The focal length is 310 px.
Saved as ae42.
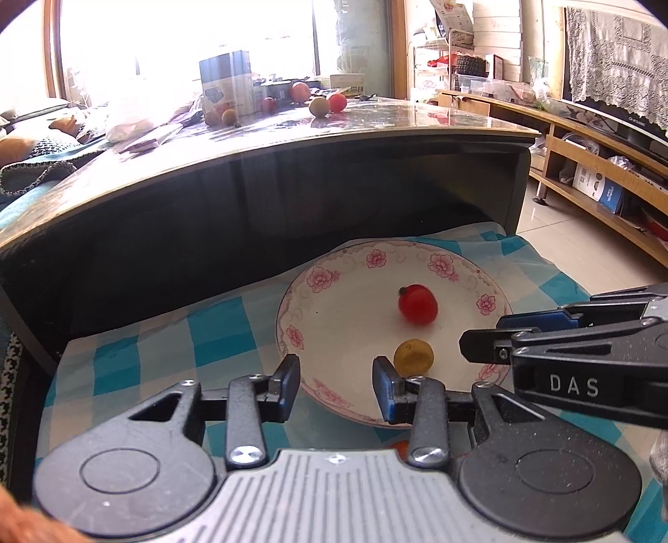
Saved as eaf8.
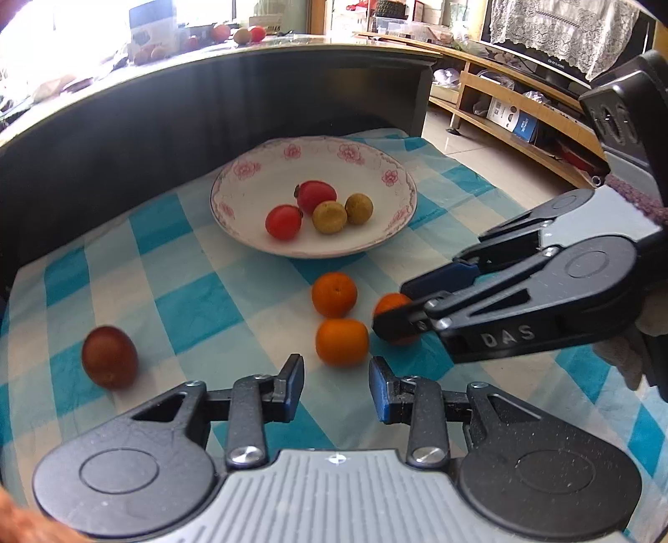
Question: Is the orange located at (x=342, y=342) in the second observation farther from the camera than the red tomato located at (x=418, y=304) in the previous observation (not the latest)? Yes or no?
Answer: no

